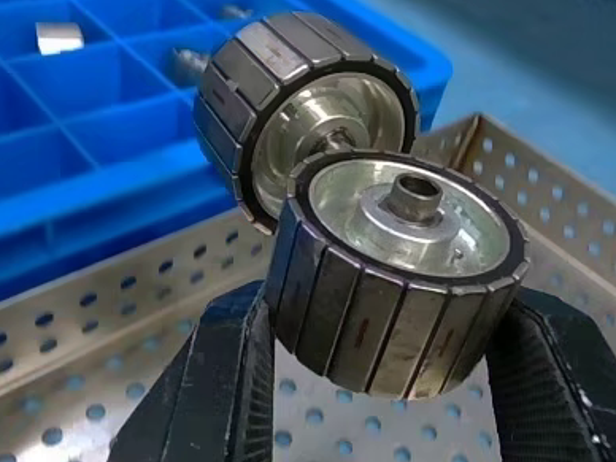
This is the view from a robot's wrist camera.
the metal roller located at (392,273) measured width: 3.2 cm
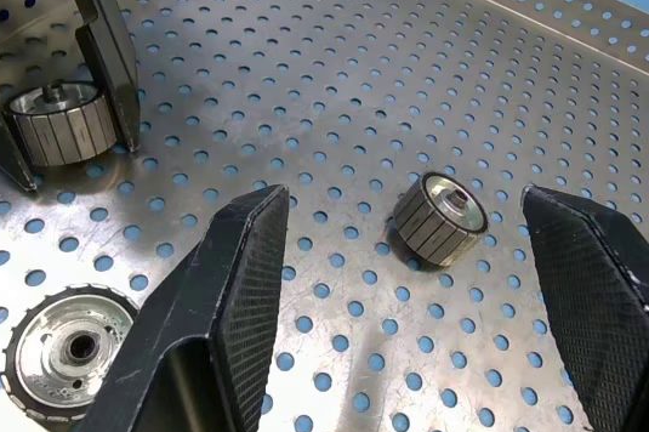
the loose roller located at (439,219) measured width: 3.3 cm
